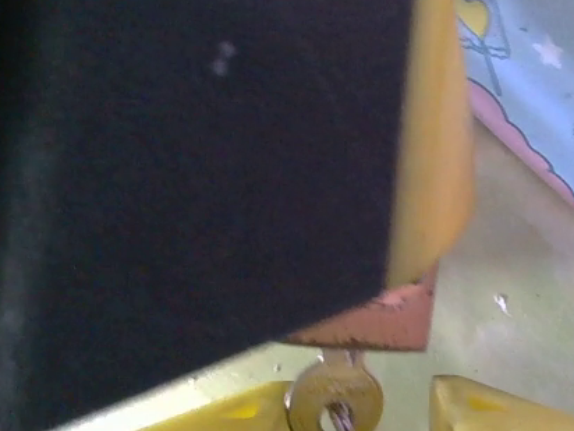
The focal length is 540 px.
### What's the z-distance of point (493, 253) from the camera?
0.125 m

### At what distance from the camera does point (231, 223) appear?
0.045 m

### Point (453, 304) is how far from point (555, 41)?
0.061 m

### Depth check: is point (555, 41) in front of point (378, 428) from the camera's point of view?
Yep

### Say the depth of point (309, 248).
0.047 m

### Compute the depth of point (453, 304) in camera coordinates.
0.122 m

### In the actual world, point (378, 428) is how far from point (117, 421)?
0.055 m

### Distance of point (117, 421) from the lens?
0.120 m

